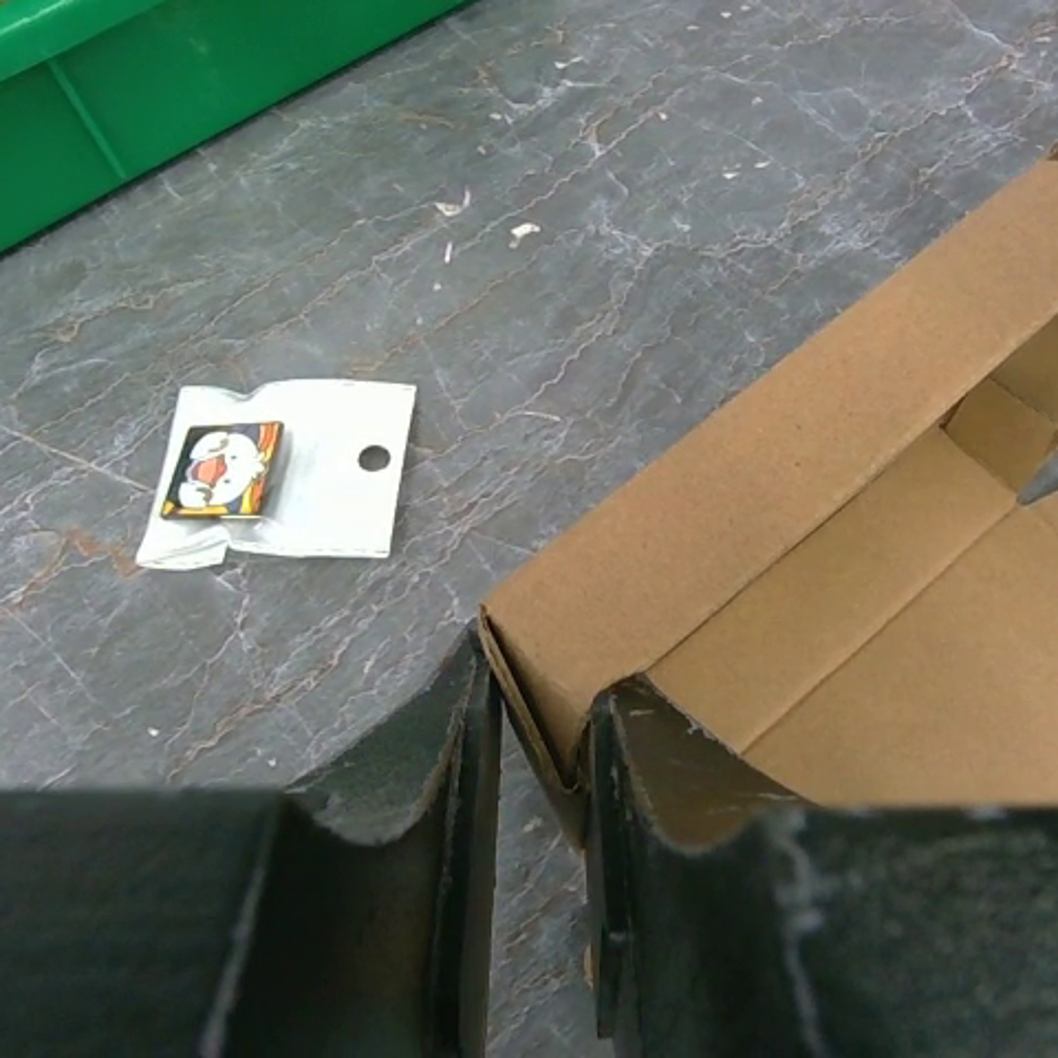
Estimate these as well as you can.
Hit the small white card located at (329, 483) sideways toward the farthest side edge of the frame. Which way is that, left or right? Right.
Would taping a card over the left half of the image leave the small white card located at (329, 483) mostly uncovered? No.
